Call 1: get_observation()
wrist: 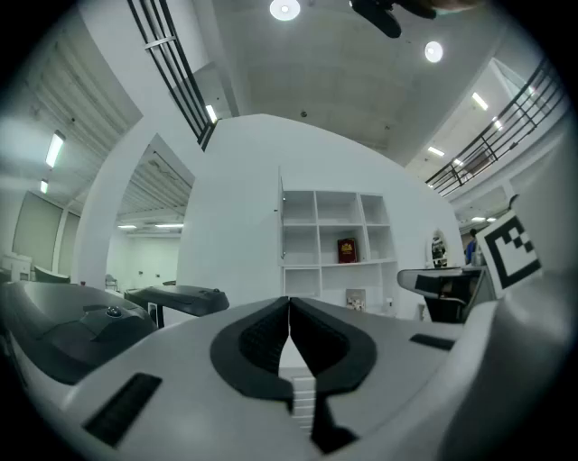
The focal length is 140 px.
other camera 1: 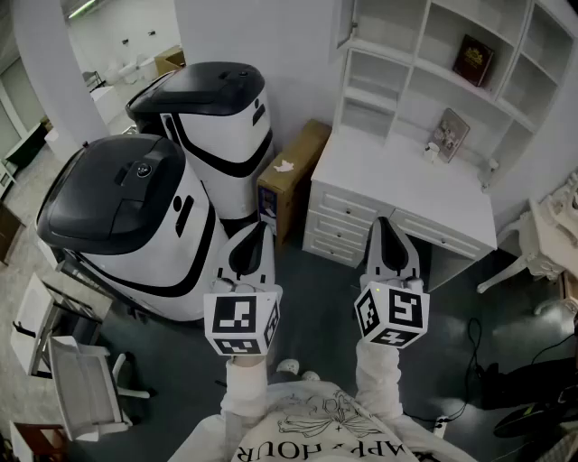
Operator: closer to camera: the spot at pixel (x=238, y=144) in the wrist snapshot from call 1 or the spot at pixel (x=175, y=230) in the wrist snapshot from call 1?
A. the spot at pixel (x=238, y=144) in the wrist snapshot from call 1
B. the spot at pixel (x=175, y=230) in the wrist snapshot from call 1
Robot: A
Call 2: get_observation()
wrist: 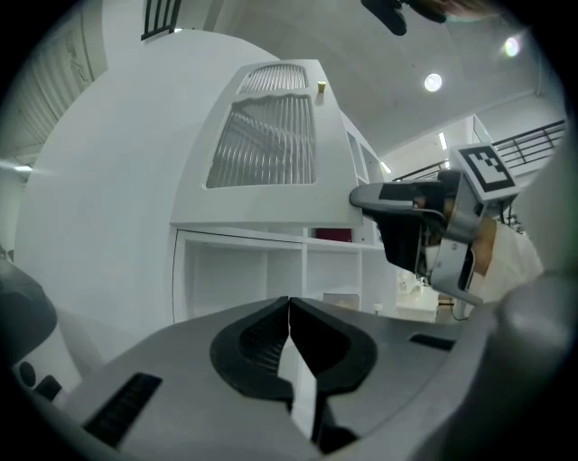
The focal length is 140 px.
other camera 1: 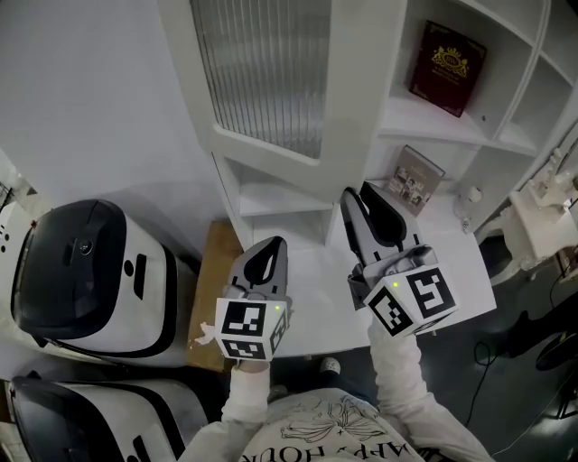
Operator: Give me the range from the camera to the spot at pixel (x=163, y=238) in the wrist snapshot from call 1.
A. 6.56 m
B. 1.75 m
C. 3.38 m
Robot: C
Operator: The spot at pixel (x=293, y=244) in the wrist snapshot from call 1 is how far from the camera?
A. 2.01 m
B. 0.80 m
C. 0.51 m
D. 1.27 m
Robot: D
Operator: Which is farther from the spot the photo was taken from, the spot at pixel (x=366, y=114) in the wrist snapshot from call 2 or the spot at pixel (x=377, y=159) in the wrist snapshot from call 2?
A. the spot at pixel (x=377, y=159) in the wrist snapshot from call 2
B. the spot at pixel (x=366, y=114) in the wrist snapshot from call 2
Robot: B
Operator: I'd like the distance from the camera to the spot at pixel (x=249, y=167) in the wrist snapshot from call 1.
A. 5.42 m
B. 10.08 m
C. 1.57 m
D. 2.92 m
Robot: C
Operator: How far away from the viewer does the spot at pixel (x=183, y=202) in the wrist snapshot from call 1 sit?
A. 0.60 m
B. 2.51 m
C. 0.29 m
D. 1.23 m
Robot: B
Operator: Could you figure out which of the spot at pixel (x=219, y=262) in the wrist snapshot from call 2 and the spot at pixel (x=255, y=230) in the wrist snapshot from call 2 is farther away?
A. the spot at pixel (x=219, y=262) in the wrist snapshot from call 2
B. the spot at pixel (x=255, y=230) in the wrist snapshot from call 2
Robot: A
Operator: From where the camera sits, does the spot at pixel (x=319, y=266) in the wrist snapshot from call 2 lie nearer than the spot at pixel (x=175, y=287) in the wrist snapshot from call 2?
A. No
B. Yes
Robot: A
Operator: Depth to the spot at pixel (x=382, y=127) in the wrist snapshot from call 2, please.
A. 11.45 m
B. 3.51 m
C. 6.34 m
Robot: B
